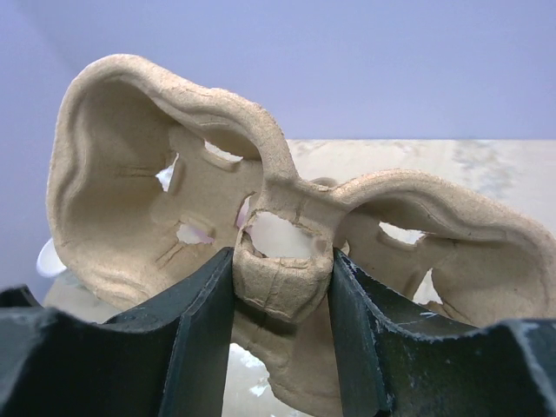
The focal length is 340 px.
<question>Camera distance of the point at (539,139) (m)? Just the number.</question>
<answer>0.694</answer>
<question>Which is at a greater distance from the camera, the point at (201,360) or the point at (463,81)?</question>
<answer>point at (463,81)</answer>
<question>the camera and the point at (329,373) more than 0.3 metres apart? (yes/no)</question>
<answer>no</answer>
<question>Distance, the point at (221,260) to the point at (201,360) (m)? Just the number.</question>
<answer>0.046</answer>
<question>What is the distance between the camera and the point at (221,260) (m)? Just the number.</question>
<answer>0.124</answer>
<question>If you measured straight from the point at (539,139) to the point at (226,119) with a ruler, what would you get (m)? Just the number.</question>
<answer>0.800</answer>
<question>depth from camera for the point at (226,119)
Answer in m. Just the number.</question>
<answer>0.121</answer>
